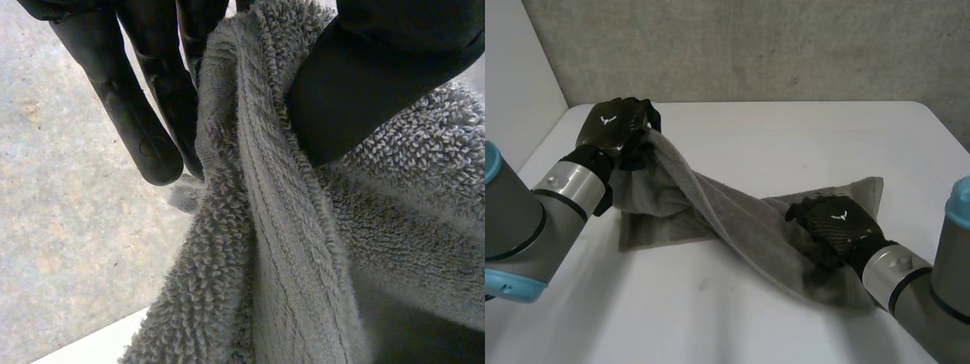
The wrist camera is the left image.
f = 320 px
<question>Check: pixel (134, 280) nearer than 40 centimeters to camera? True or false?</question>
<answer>false</answer>
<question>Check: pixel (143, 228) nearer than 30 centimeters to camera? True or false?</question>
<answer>false</answer>
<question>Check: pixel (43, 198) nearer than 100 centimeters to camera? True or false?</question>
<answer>true</answer>
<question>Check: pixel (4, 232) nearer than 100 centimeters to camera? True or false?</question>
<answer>true</answer>
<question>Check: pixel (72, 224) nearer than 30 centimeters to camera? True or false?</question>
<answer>false</answer>
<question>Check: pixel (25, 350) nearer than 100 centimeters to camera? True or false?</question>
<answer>true</answer>
